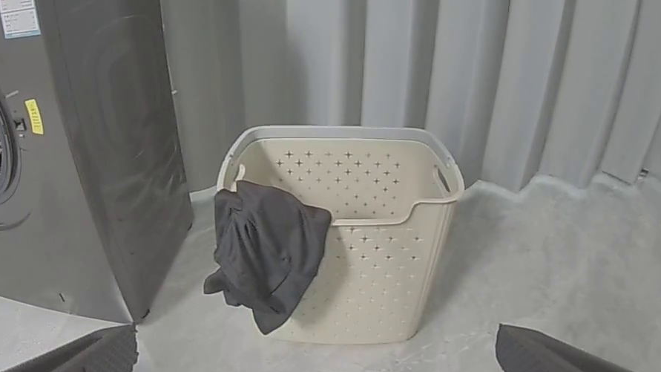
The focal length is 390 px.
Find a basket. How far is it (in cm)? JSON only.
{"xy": [392, 186], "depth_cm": 79.6}
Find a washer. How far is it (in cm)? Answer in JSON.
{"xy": [6, 90], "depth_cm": 50.0}
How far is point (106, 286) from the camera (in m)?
0.653
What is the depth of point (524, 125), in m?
1.038
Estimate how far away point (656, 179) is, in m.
1.113
